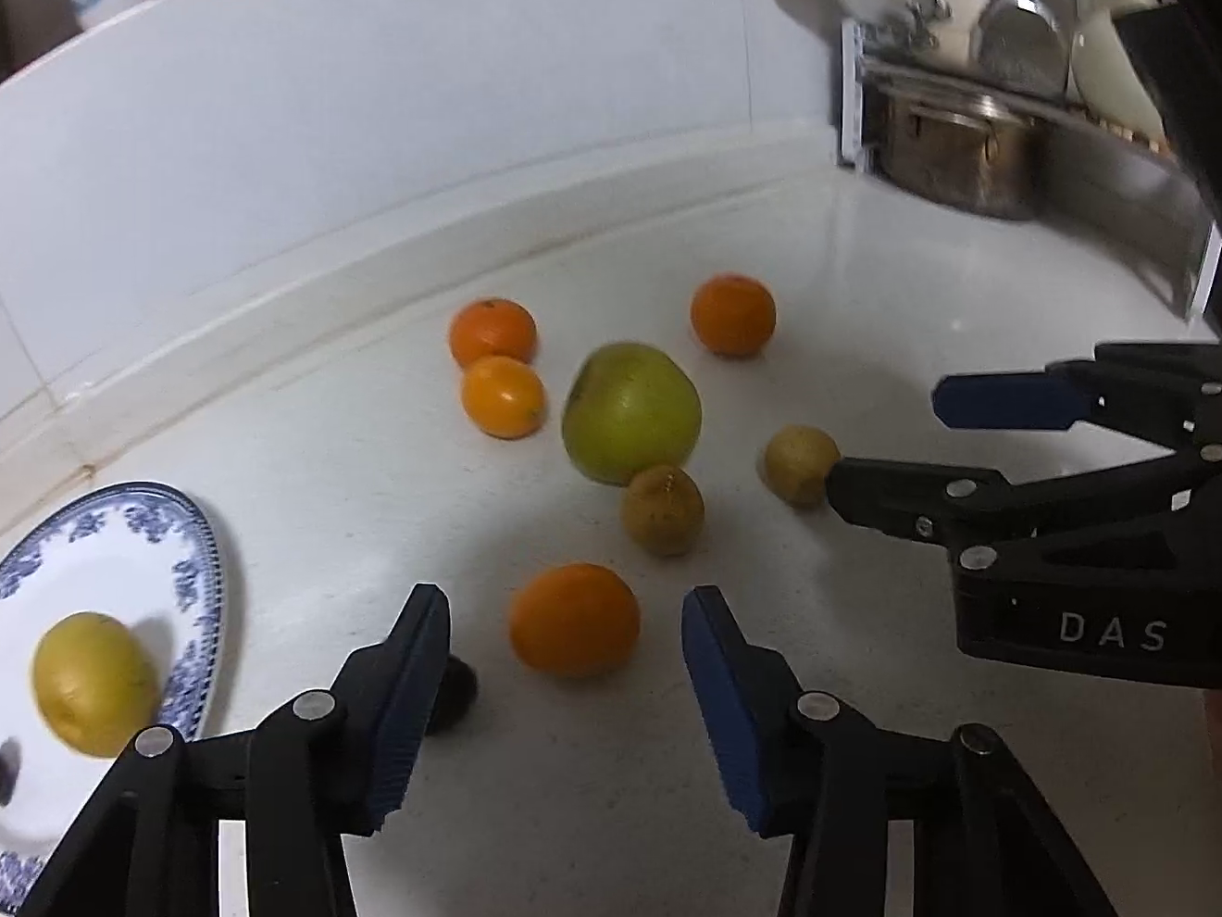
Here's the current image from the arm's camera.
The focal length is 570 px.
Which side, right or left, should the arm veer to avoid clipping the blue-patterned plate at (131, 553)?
right
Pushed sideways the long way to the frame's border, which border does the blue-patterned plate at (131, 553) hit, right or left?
right
